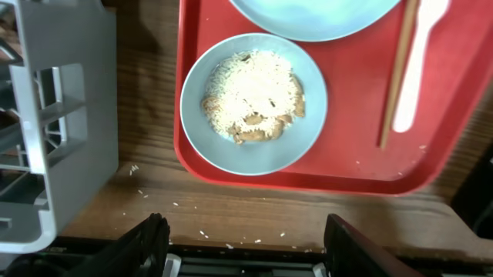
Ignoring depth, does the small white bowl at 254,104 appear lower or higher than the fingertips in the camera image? Higher.
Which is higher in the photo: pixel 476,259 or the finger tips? The finger tips.
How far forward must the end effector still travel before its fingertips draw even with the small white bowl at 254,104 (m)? 0.157m.
